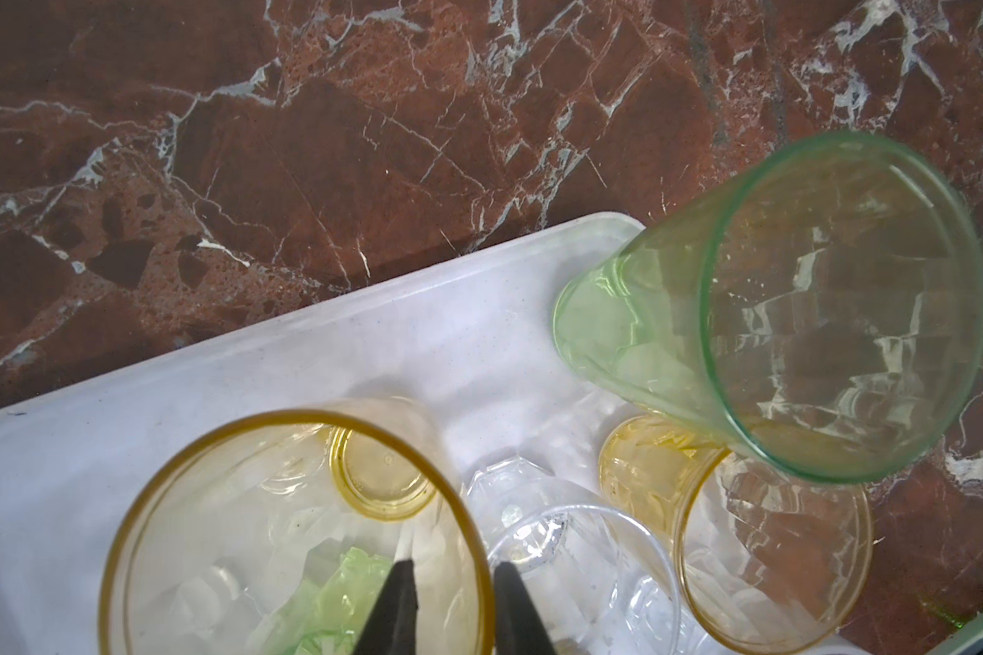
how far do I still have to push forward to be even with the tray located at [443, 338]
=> Around 5.8 inches.
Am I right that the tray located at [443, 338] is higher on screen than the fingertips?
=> Yes.
